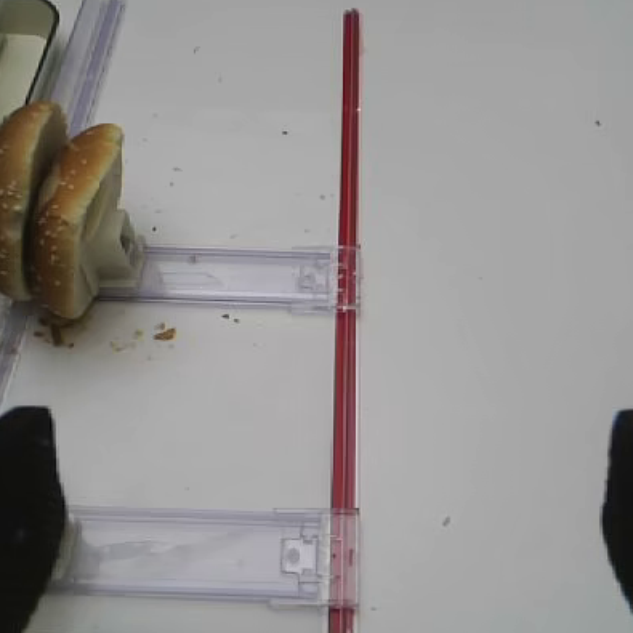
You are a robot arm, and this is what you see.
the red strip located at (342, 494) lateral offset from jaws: 5 mm to the right
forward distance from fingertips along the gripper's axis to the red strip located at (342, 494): 179 mm
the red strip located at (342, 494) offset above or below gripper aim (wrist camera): 148 mm down
